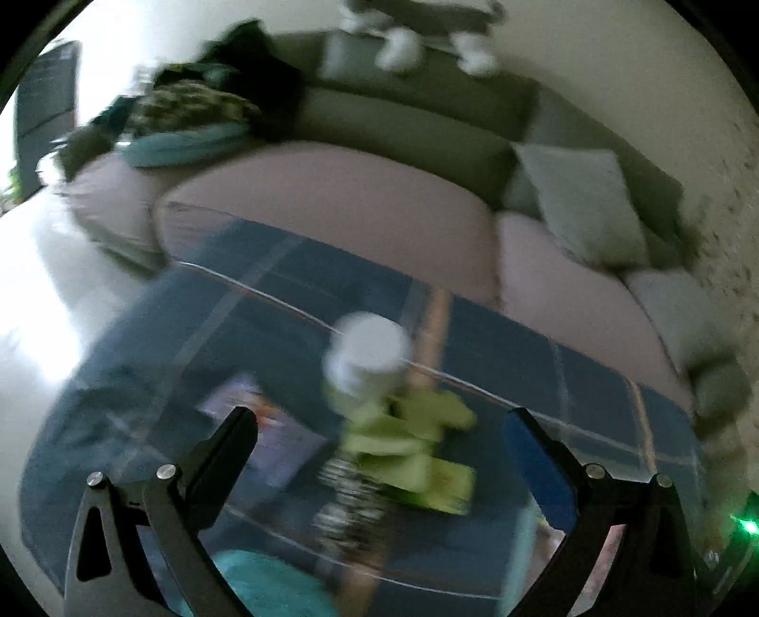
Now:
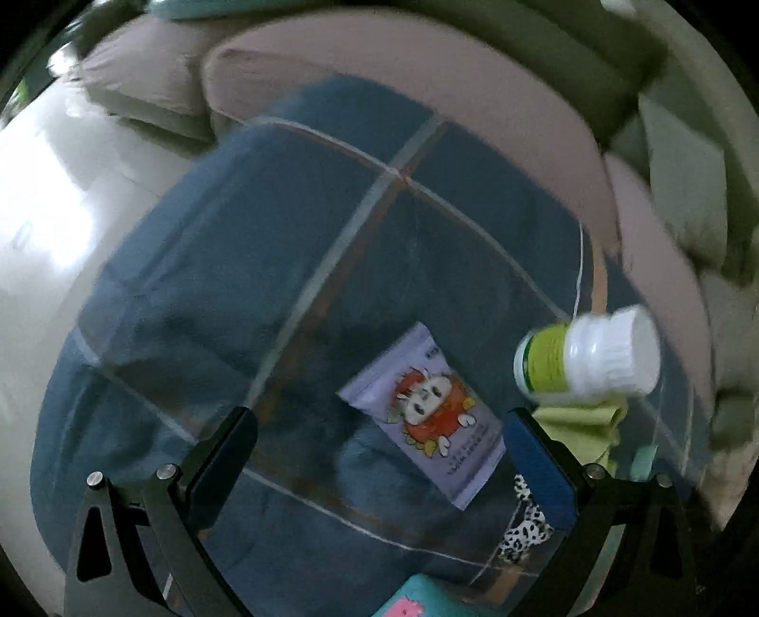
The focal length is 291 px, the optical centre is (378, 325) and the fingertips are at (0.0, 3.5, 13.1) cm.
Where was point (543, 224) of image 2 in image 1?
[368, 292]
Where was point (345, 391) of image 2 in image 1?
[198, 403]
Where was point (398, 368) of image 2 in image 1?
[227, 390]
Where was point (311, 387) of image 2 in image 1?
[179, 401]
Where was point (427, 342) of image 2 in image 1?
[247, 376]
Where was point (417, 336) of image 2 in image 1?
[241, 373]
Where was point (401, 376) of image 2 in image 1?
[229, 394]
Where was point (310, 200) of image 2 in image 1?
[192, 308]
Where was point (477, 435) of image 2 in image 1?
[284, 434]
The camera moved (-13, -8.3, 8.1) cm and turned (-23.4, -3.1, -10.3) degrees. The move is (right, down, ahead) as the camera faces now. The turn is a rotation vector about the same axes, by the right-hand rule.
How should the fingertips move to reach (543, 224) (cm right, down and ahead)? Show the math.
Match in image 1: (368, 292)
Lens distortion: too large to triangulate
Depth ≈ 23.1 cm
Right of the camera ≈ 15.6 cm
Down from the camera ≈ -9.6 cm
From the fingertips = (right, down, depth) - fingertips = (15.6, -9.6, 23.1) - (0.0, 3.5, 13.1) = (15.6, -13.1, 10.0) cm
Between the fingers? no
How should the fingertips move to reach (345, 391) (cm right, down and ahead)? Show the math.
Match in image 1: (198, 403)
Lens distortion: too large to triangulate
Depth ≈ 14.3 cm
Right of the camera = (x - centre x) × depth / focal length = (345 - 378) × 14.3 / 291 = -1.6 cm
Down from the camera = (y - centre y) × depth / focal length = (391 - 325) × 14.3 / 291 = 3.2 cm
From the fingertips = (right, down, depth) - fingertips = (-1.6, 3.2, 14.3) - (0.0, 3.5, 13.1) = (-1.6, -0.3, 1.2) cm
Between the fingers? maybe
